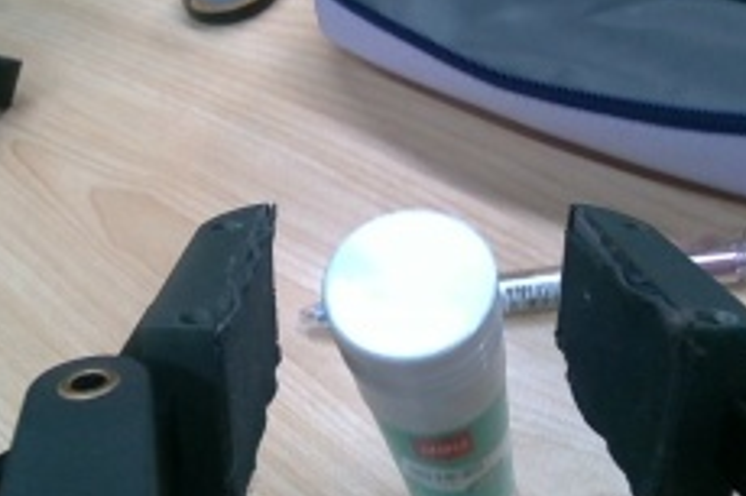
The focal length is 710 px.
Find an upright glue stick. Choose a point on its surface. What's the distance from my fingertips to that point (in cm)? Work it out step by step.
Where the fingertips would meet: at (417, 258), depth ≈ 11.2 cm
Upright glue stick: at (423, 364), depth ≈ 8.6 cm
Ahead = object depth - fingertip depth = 8.6 - 11.2 = -2.6 cm
Right of the fingertips ≈ -0.1 cm
Down from the fingertips ≈ 1.1 cm
Distance = √(ahead² + right² + down²) = √((-2.6)² + (-0.1)² + 1.1²) = 2.8 cm
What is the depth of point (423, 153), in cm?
25.1
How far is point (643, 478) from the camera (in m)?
0.08
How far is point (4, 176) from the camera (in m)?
0.29
